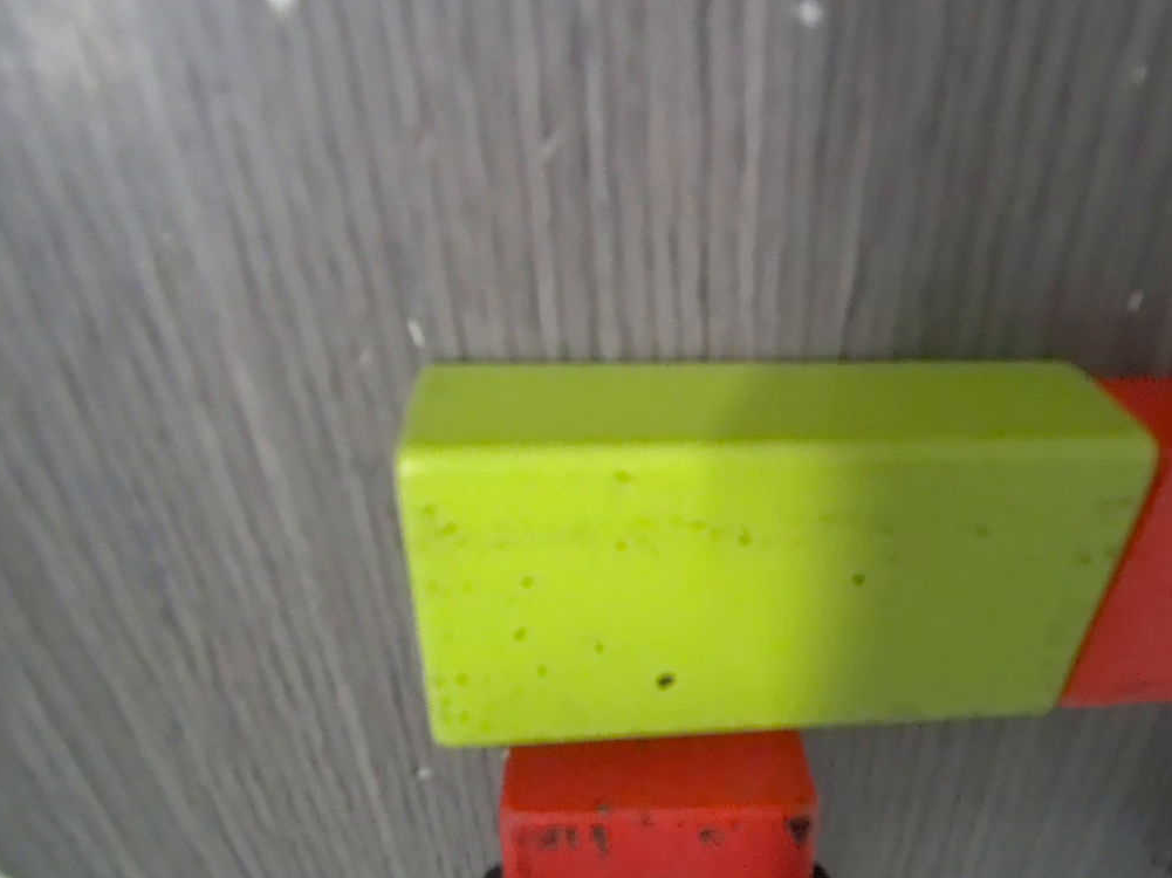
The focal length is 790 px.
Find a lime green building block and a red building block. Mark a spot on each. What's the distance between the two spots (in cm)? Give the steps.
Lime green building block: at (710, 548), depth ≈ 6.1 cm
Red building block: at (655, 836), depth ≈ 7.1 cm
Offset in the image plane ≈ 2.6 cm
Depth offset = 7.1 − 6.1 = 1.0 cm
Straight-line distance = √(offset in the image plane² + depth offset²) = √(2.6² + 1.0²) = 2.8 cm
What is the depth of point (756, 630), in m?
0.066
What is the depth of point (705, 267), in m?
0.065
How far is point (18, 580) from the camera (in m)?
0.073
